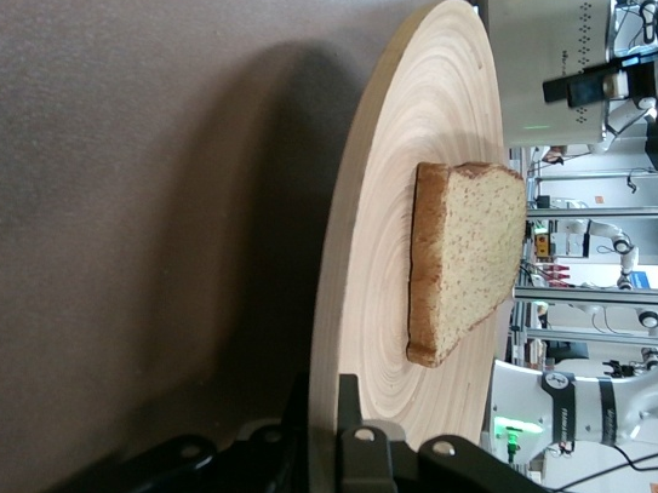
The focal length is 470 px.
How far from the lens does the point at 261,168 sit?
17.4 centimetres

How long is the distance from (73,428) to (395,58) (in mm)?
137

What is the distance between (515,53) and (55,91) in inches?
26.51

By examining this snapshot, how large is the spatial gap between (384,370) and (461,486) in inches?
4.71

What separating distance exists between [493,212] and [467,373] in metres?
0.115

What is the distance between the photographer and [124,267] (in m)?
0.121

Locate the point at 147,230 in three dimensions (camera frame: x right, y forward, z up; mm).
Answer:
(-48, 127, 4)

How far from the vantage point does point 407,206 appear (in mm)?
220

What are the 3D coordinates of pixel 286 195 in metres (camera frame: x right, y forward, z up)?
(-0.017, 0.191, 0.021)

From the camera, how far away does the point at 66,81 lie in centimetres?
10.6

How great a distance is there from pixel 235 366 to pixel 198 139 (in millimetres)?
76

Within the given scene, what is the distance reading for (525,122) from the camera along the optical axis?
0.681 m

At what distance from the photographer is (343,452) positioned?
0.366 ft

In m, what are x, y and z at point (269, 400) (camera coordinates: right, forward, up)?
(-0.023, 0.182, -0.059)

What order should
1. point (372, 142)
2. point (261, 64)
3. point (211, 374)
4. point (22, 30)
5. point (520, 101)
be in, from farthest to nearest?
point (520, 101)
point (261, 64)
point (211, 374)
point (372, 142)
point (22, 30)

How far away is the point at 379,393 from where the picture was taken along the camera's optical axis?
215 millimetres

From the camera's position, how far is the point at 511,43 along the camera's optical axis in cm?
64.0

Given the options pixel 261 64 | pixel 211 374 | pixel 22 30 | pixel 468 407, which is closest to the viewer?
pixel 22 30

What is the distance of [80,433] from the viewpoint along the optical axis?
0.110 meters

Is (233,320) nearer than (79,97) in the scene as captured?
No

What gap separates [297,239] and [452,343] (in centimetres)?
10.8

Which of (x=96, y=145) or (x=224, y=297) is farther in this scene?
(x=224, y=297)

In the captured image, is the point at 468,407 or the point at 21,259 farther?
the point at 468,407
